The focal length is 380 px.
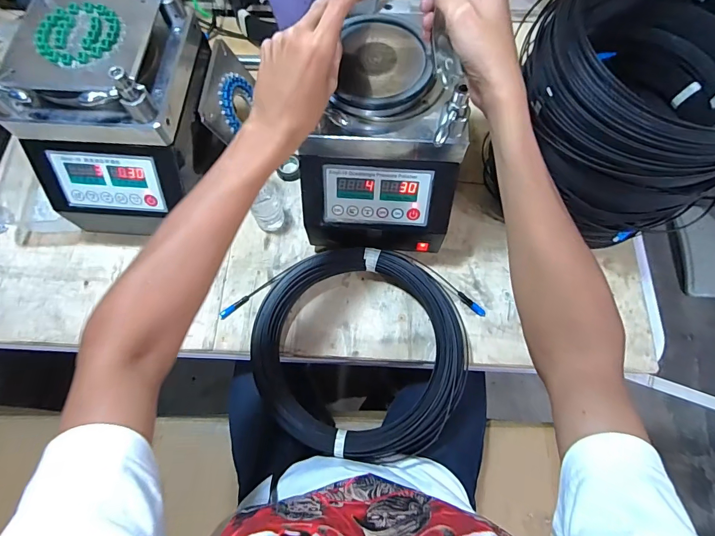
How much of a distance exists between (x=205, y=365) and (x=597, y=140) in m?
1.34

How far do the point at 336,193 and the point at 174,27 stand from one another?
1.079 ft

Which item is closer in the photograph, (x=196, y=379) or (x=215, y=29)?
(x=215, y=29)

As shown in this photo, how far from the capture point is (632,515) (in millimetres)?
234

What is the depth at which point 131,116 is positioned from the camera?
1.605 ft

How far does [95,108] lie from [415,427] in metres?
0.60

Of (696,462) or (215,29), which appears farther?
(696,462)

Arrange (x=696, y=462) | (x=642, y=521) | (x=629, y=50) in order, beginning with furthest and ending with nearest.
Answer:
1. (x=696, y=462)
2. (x=629, y=50)
3. (x=642, y=521)

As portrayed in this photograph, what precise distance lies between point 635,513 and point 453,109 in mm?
398

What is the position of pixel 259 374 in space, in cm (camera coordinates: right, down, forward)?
(-14.3, 15.7, 56.5)

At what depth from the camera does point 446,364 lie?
57.2 centimetres

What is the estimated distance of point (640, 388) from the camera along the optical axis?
1328 mm

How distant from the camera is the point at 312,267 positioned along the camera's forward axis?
2.010ft

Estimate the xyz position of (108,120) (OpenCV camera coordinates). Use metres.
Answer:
(-0.321, -0.191, 0.496)

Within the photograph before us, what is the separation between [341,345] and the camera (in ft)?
2.07

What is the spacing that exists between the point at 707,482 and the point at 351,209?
1.56 metres

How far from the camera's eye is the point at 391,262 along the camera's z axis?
62.2 centimetres

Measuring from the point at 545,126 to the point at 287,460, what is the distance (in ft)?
1.93

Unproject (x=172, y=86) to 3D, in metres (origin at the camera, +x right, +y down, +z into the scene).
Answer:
(-0.253, -0.248, 0.526)

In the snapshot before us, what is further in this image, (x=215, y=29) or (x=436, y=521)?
(x=215, y=29)

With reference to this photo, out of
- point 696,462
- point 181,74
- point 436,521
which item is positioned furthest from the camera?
point 696,462

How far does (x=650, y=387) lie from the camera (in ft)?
4.31

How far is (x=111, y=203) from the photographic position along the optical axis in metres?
0.58
